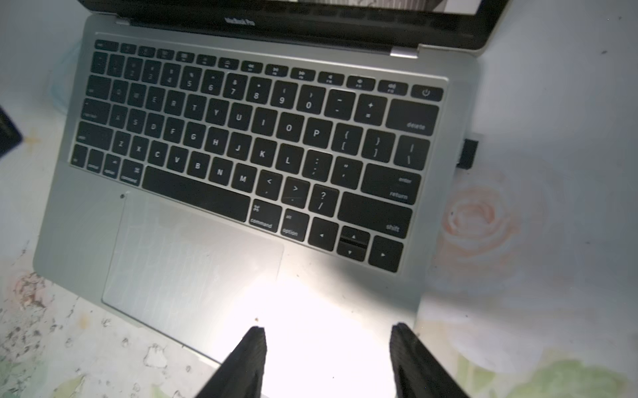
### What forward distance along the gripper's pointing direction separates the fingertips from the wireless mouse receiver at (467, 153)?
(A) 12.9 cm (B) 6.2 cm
B

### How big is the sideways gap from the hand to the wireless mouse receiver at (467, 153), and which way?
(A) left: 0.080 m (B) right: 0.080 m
B

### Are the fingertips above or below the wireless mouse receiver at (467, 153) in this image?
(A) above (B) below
B

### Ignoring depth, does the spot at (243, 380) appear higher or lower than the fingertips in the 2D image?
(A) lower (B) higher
A

